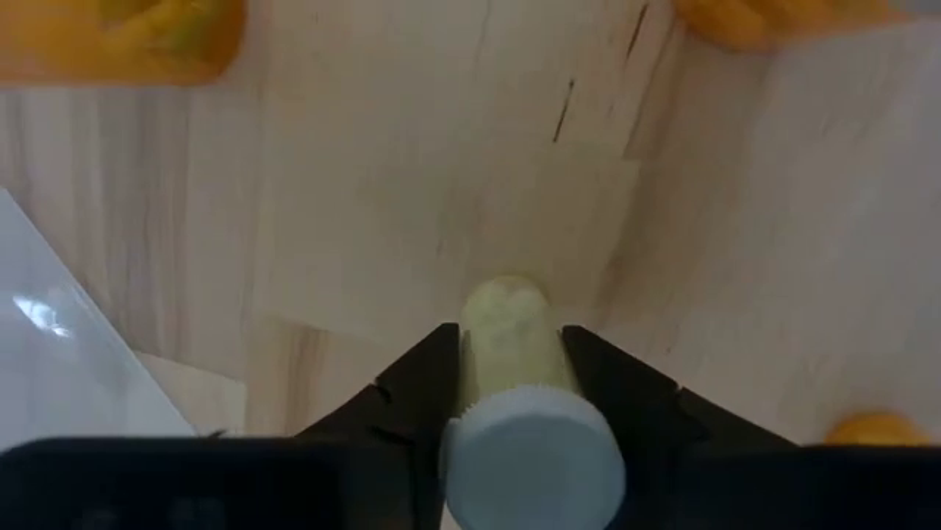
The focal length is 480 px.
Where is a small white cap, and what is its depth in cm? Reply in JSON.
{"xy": [534, 471], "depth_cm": 6.6}
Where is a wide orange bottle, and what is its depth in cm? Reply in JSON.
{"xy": [197, 30], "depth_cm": 10.2}
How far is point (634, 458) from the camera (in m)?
0.07
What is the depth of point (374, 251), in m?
0.13
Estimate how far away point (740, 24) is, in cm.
9.1
